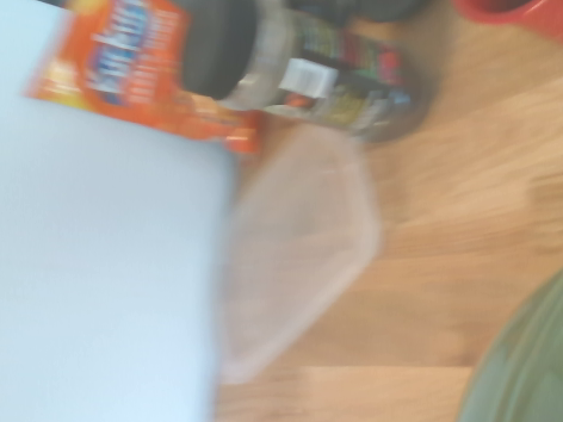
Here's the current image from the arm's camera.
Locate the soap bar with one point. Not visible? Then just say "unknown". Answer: unknown
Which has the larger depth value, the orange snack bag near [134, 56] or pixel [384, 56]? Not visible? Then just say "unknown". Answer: the orange snack bag near [134, 56]
